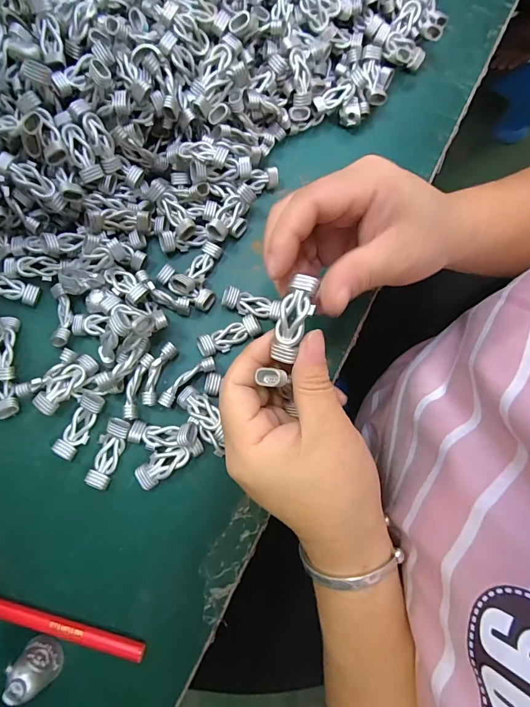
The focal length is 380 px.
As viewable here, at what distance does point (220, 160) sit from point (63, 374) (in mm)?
182

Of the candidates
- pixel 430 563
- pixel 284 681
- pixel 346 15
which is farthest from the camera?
pixel 284 681

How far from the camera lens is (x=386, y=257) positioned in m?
0.20

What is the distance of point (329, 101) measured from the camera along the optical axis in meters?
0.30

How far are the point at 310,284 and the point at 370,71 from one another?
228mm

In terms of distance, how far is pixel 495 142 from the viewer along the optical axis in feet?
3.72

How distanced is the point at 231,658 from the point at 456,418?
12.86 inches

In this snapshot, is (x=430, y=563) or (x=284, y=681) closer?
(x=430, y=563)

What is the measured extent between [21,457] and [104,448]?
0.06 meters

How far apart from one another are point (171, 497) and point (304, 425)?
11.7 cm

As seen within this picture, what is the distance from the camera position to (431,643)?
0.18 m

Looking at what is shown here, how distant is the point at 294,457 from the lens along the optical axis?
0.609 ft

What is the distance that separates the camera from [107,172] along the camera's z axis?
0.25 m

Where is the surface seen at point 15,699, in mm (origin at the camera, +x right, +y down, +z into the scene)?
(-129, 177, 194)

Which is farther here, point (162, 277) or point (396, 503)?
point (162, 277)

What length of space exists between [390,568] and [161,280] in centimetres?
22.0

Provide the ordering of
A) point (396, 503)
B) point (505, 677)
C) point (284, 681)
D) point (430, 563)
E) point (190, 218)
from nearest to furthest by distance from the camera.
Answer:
point (505, 677) < point (430, 563) < point (396, 503) < point (190, 218) < point (284, 681)

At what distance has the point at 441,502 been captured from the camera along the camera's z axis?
0.20 metres

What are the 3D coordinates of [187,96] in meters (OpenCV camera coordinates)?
(-0.057, -0.188, 0.264)

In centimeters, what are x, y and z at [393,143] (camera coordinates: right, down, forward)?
(10.1, -17.0, 31.0)

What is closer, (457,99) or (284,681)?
(457,99)

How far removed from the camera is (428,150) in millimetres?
311

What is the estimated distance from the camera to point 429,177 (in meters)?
0.31
